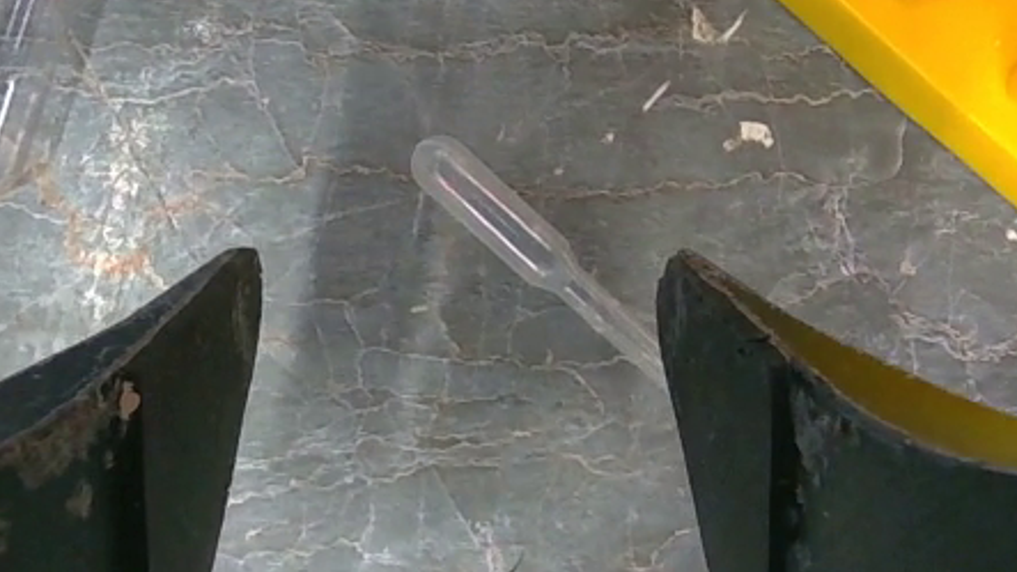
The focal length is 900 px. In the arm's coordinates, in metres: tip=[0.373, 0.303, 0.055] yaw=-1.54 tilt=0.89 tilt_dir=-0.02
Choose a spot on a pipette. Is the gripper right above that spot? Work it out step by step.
Pipette: at (451, 173)
Going straight down, the gripper lands at: (445, 252)
Offset right in the image ~ 0.001 m
Offset up in the image ~ 0.016 m
Image right, in the arm's axes = (cos(yaw), sin(yaw)) = (cos(-1.54), sin(-1.54)) = (0.031, -1.000)
Image up, in the arm's axes = (-sin(yaw), cos(yaw)) = (1.000, 0.031)
Move = offset right * image right + offset up * image up = 0.001 * (0.031, -1.000) + 0.016 * (1.000, 0.031) = (0.016, -0.001) m
New position = tip + move = (0.373, 0.303) + (0.016, -0.001) = (0.389, 0.302) m
Distance to move = sqrt(0.016**2 + (-0.001)**2) = 0.016 m
Lined up (within 0.02 m)? 0.016 < 0.02, so yes
